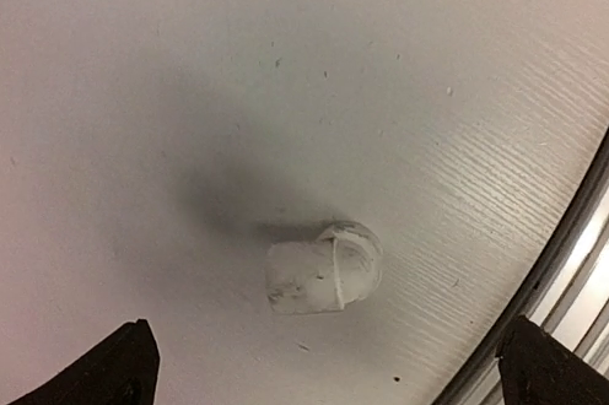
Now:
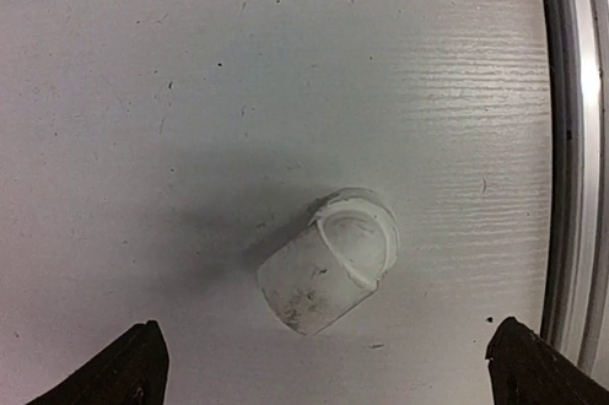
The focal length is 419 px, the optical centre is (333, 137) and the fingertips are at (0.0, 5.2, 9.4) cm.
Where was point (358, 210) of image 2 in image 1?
[364, 248]
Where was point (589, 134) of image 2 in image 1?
[552, 293]
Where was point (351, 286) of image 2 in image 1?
[331, 298]
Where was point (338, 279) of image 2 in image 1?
[326, 288]
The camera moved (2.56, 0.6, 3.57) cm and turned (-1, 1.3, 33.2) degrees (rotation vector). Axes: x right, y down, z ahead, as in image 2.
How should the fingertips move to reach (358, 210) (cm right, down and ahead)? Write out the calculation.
In image 1: (364, 248)
Lens distortion: small
Corrected for the turn = (364, 248) rotated by (1, -1.3, -33.2) degrees = (408, 208)
Shift in x = 408 - 358 = 50 px
Pixels from centre = 408 - 333 = 75 px
Depth = (focal length · move right - pixels from centre · move ahead) / shift = (419 · 2.56 - 75 · 3.57) / 50 = (1072.64 - 267.75) / 50 = 804.89 / 50 = 16.1 cm
Right of the camera = (x - centre x) · depth / focal length = (358 - 333) · 16.1 / 419 = 1.0 cm
Down from the camera = (y - centre y) · depth / focal length = (210 - 137) · 16.1 / 419 = 2.8 cm
From the fingertips = (right, down, depth) - fingertips = (1.0, 2.8, 16.1) - (0.0, 5.2, 9.4) = (1.0, -2.4, 6.7) cm
If I closed now, would that point be between the fingertips? no
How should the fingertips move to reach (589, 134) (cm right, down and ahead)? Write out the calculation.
In image 1: (552, 293)
Lens distortion: too large to triangulate
Depth by eye ≈ 16.5 cm
Right of the camera ≈ 11.6 cm
Down from the camera ≈ -0.1 cm
From the fingertips = (right, down, depth) - fingertips = (11.6, -0.1, 16.5) - (0.0, 5.2, 9.4) = (11.6, -5.3, 7.1) cm
If I closed now, would that point be between the fingertips? no
